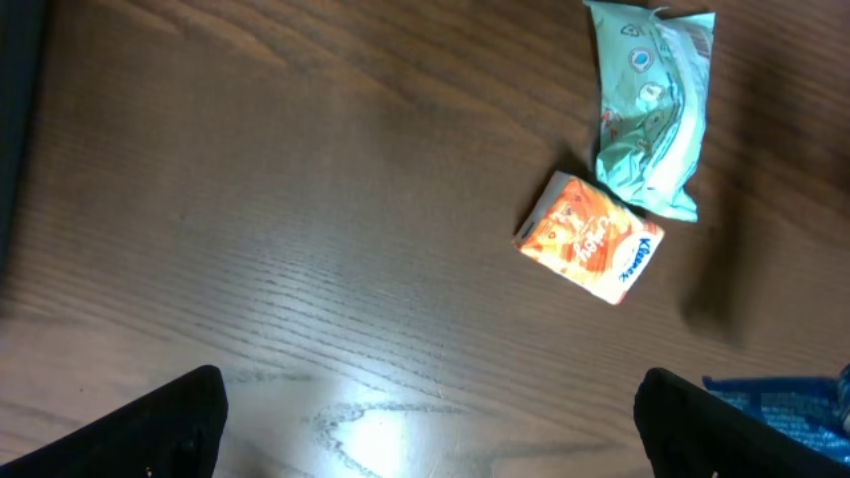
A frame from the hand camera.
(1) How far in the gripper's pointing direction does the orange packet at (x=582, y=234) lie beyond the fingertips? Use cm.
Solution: Around 15.3 cm forward.
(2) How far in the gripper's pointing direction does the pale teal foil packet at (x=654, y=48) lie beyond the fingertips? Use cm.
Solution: Around 18.0 cm forward.
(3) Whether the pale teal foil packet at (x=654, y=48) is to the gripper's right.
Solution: yes
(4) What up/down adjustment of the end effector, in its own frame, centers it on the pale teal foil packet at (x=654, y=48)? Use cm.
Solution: Shift 6.4 cm up.
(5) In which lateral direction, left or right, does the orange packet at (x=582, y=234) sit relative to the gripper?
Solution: Right, that's it.
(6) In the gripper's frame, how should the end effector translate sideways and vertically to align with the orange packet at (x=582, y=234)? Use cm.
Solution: It's 8.8 cm right and 3.4 cm down.
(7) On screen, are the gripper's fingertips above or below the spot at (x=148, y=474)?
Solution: In the image, the gripper's fingertips are above the spot at (x=148, y=474).
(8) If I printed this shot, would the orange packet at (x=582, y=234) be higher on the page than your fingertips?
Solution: Yes.
